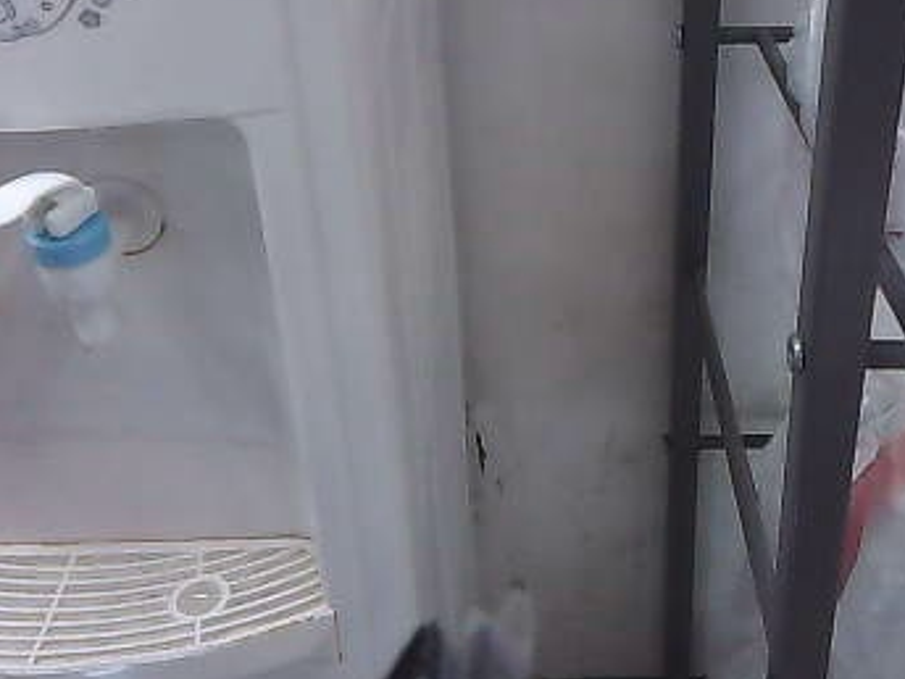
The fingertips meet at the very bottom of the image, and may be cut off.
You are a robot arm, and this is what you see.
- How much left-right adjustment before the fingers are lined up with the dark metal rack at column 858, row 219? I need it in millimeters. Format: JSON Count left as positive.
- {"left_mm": -93}
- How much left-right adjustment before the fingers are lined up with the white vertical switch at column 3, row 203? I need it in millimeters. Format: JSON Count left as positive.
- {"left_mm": 163}
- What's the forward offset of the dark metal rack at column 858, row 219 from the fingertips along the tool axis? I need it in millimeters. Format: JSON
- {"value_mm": 234}
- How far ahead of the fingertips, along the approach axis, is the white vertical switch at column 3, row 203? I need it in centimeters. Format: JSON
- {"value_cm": 24.0}
